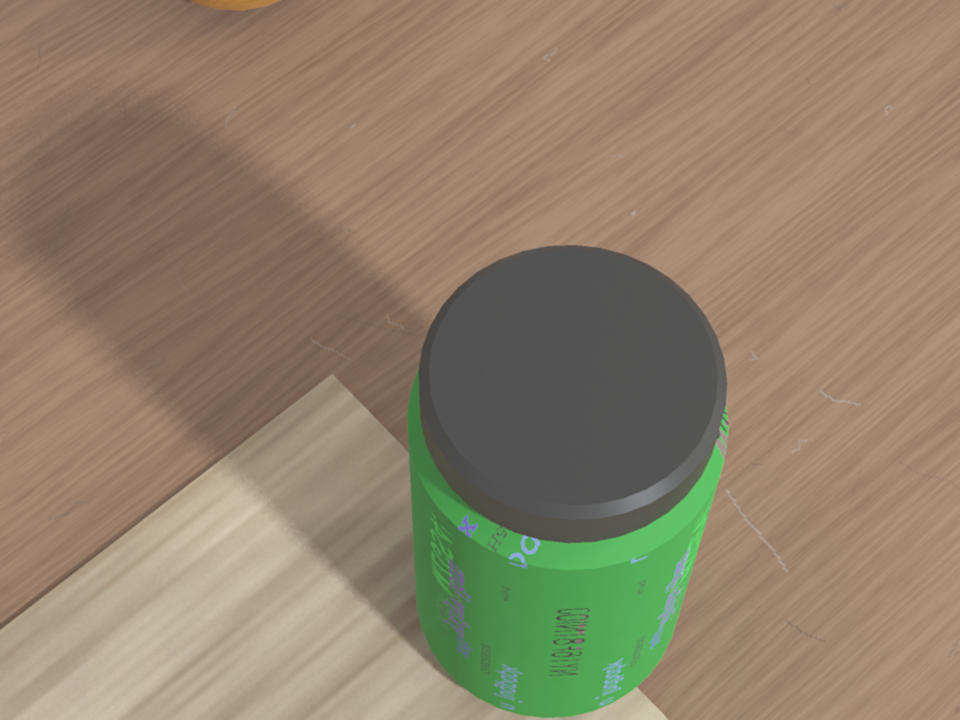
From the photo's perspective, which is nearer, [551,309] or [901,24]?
[551,309]

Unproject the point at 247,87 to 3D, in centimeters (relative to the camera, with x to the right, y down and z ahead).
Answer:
(-6.4, -7.5, 52.9)

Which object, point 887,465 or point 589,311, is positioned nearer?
point 589,311

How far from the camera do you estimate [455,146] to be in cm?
52.0

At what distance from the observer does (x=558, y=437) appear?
13.66 inches

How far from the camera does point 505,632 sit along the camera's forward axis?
393 mm

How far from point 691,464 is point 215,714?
15.3 cm

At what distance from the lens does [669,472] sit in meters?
0.344

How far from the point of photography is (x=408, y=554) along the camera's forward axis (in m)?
0.463

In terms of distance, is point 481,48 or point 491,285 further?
point 481,48

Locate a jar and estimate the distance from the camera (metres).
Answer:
(561, 475), 0.344 metres

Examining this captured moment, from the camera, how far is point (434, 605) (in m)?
0.414

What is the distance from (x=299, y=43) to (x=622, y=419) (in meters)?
0.225

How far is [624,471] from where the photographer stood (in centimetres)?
34.4

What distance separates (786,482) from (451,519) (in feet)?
0.460

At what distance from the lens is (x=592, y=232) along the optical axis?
0.508 m

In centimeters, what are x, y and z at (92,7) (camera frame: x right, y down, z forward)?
(-11.0, -10.0, 54.1)

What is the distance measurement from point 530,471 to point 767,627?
0.444 feet
